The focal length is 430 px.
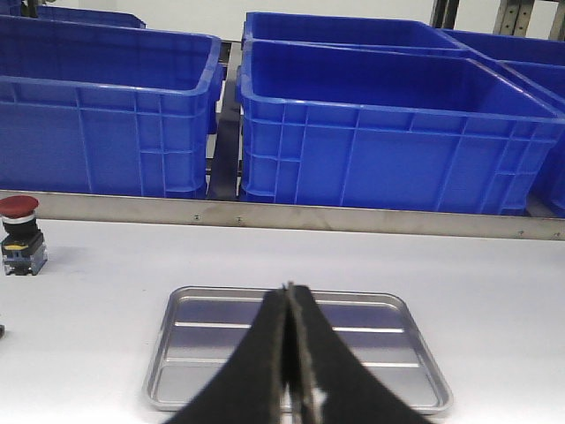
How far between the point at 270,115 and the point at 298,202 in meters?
0.133

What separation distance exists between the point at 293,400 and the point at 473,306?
0.432 meters

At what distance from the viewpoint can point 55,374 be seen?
0.339 metres

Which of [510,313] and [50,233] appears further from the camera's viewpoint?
[50,233]

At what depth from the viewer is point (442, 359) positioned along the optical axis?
0.394 metres

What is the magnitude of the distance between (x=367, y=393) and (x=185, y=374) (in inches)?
12.28

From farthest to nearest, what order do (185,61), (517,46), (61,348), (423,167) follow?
(517,46)
(185,61)
(423,167)
(61,348)

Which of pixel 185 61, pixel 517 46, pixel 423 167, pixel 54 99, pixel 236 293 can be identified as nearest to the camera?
pixel 236 293

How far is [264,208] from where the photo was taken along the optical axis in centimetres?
58.8

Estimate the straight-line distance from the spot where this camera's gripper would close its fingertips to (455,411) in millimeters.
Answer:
293

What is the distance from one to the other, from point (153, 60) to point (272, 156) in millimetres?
363

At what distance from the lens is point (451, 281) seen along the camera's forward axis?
0.513 meters

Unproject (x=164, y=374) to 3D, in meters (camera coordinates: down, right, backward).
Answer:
(0.136, -0.091, -0.345)

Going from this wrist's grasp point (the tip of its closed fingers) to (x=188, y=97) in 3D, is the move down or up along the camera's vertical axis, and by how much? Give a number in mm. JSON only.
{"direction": "up", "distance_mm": 153}

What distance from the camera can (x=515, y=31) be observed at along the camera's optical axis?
1.569 metres

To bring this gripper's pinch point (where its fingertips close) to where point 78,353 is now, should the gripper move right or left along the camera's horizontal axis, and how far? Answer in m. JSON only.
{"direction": "left", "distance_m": 0.169}

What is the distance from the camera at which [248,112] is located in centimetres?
53.8

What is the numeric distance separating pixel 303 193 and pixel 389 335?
0.783 ft

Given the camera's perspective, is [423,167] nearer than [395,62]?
Yes

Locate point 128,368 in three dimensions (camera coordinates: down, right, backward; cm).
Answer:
(13.4, -12.1, -35.1)

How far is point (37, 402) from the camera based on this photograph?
31.5 cm

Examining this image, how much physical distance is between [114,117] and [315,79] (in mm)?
421

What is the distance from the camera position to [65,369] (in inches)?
13.59

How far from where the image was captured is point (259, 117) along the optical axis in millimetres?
532

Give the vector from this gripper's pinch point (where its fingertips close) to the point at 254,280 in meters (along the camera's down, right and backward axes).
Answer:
(0.055, -0.031, -0.364)

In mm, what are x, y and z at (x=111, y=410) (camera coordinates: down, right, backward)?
(149, -121, -314)

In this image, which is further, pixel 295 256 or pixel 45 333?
pixel 295 256
